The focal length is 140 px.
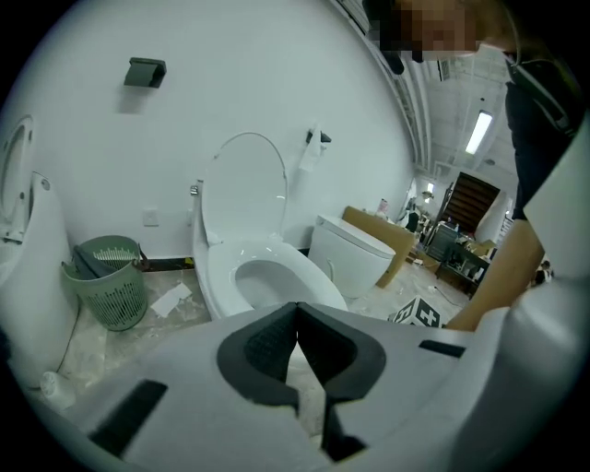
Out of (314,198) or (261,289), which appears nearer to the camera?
(261,289)

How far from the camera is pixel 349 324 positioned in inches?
2.84

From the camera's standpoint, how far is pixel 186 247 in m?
0.748

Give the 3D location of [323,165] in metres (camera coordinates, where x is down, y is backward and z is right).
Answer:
(-0.619, -1.147, 0.246)

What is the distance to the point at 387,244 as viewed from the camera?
128.1 cm

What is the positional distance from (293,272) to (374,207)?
91.46 inches

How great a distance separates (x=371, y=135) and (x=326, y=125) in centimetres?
84.0

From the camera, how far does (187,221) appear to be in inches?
27.40

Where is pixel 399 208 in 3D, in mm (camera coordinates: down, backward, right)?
(-780, -3541, 3109)

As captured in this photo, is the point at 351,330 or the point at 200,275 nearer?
the point at 351,330

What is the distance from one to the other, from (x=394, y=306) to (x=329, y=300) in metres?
1.204

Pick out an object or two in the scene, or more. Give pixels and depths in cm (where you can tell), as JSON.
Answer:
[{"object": "green basket", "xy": [107, 282]}, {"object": "toilet", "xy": [262, 276], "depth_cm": 56.4}]

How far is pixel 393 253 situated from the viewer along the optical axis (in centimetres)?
88.7

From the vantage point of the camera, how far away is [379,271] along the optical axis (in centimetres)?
91.1

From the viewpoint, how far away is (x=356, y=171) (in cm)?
148.4

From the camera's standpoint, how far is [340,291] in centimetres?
107.7

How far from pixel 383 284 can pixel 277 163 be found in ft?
5.032

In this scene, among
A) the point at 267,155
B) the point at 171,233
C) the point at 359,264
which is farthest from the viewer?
the point at 359,264
